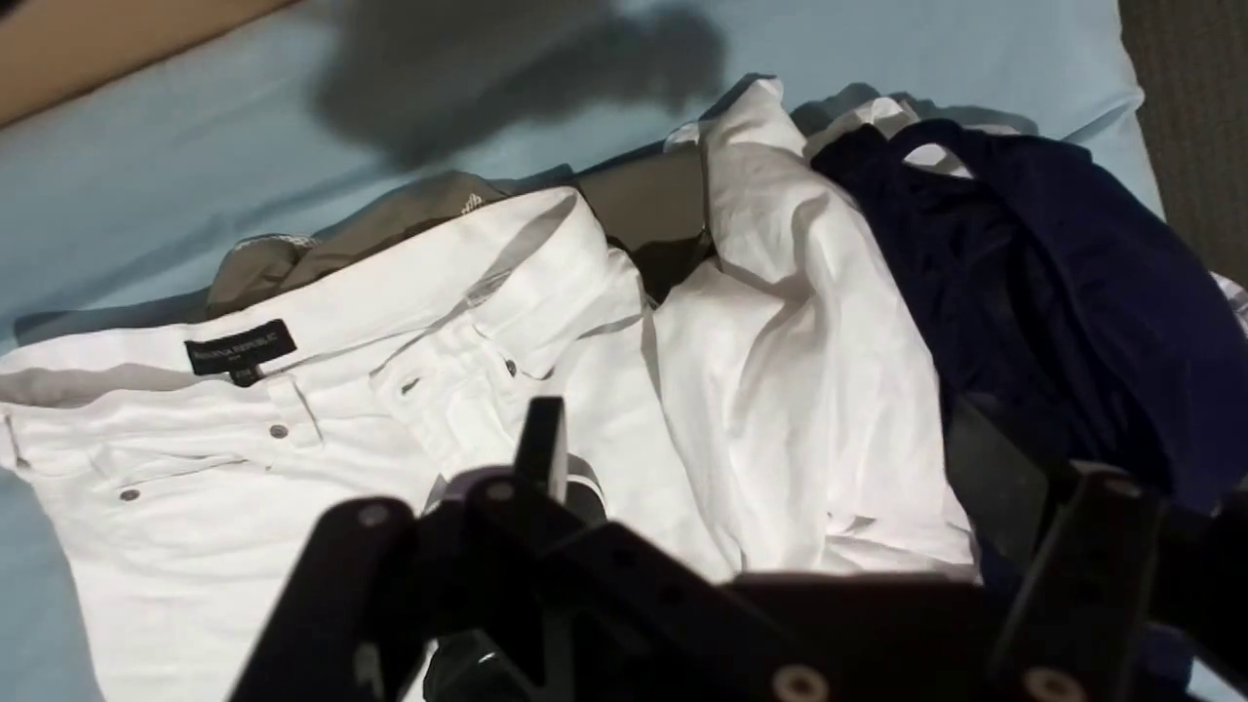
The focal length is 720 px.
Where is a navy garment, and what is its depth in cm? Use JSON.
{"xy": [1068, 303], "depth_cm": 36.4}
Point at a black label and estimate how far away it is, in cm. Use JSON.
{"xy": [231, 354], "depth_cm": 38.6}
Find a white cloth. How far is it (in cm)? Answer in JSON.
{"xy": [795, 359], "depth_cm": 35.2}
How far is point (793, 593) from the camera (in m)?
0.094
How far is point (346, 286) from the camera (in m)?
0.393
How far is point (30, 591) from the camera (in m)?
0.464
